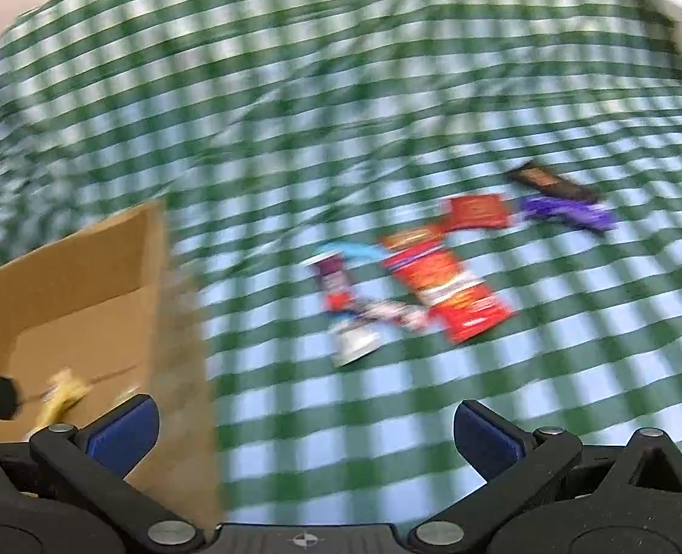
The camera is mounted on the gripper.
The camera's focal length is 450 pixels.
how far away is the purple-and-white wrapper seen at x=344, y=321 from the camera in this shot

~44.3 centimeters.

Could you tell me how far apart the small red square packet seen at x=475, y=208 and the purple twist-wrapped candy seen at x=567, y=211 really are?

~11.2 centimeters.

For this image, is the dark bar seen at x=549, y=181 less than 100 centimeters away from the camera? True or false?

True.

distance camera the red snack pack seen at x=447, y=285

~44.3 centimeters.

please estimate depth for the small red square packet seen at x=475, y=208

~52.3 centimeters.

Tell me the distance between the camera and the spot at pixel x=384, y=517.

~28.7 centimeters.

